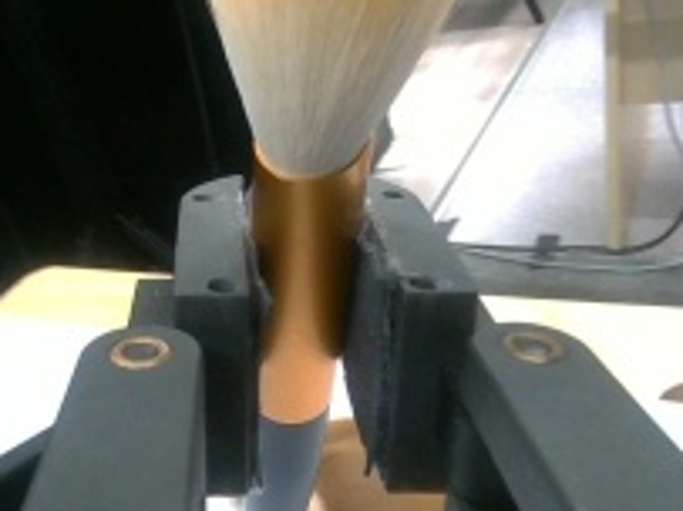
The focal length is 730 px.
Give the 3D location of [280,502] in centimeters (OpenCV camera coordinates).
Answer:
(-1.0, 4.2, 12.3)

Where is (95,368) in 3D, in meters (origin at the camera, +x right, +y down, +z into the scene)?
(-0.024, 0.011, 0.068)

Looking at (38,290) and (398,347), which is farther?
(38,290)

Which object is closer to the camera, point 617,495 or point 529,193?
point 617,495

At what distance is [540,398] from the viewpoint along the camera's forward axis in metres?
0.07

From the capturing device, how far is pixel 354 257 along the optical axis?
97 millimetres

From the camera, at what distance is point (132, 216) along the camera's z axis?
1548 mm

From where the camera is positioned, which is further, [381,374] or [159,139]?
[159,139]

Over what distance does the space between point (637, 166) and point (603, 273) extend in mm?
262

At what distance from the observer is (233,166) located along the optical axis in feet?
4.79

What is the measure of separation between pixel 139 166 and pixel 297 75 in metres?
1.47

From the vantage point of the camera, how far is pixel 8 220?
143.7 centimetres

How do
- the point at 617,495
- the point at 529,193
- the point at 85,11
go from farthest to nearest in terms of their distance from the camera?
1. the point at 529,193
2. the point at 85,11
3. the point at 617,495

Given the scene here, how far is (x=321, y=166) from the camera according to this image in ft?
0.29

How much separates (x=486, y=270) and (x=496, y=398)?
1.75 metres

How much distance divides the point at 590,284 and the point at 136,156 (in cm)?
102.0

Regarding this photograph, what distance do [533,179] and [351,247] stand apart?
2.07 meters

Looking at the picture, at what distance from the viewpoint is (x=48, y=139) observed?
1413 mm

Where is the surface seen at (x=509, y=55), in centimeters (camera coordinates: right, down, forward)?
(64.3, -78.0, 296.7)

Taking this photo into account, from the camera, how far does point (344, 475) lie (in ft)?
0.96

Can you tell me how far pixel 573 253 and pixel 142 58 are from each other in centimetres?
106.1

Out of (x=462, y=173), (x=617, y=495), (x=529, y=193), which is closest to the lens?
(x=617, y=495)

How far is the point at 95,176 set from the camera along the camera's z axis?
1.47 metres
